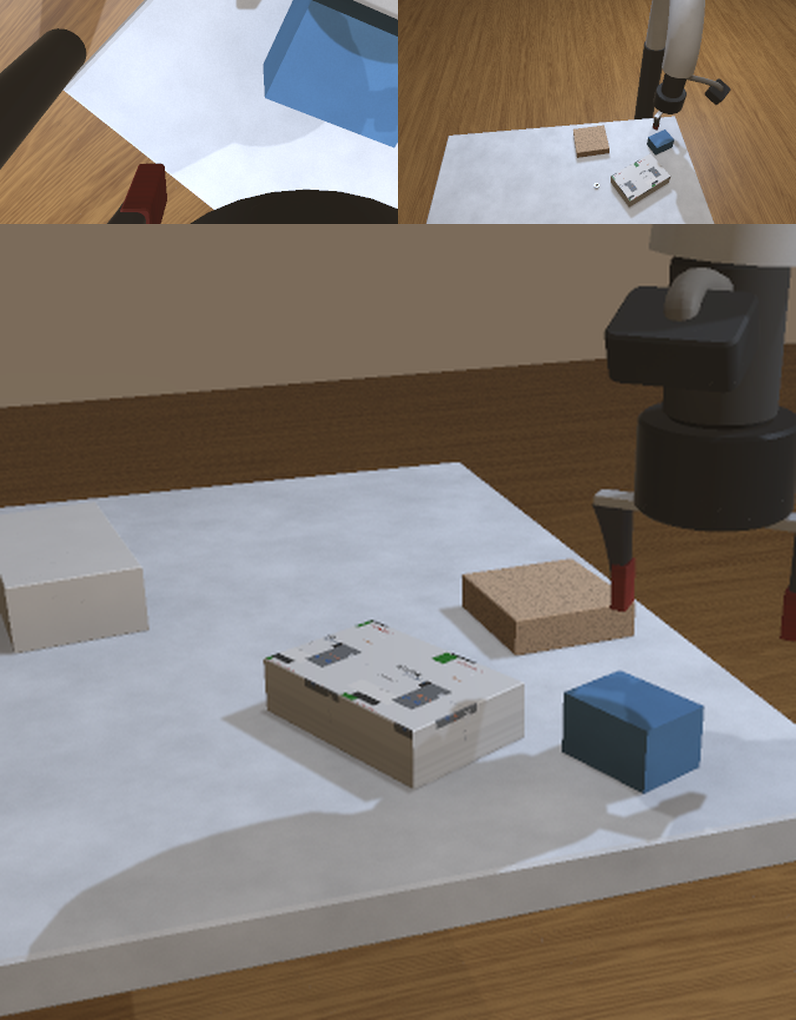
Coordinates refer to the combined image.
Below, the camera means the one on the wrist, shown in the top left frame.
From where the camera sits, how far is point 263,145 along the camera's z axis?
0.887 feet

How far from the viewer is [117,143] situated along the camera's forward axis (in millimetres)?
1116

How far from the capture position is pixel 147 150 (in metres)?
0.28

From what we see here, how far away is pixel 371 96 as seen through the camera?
0.21 m

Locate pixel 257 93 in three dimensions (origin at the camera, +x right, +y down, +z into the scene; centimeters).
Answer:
(2.9, -0.9, 25.8)

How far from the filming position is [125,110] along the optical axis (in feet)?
0.88

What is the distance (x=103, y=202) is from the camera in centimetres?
118.6

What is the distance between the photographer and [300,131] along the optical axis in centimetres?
26.5

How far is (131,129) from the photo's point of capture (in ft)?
0.90
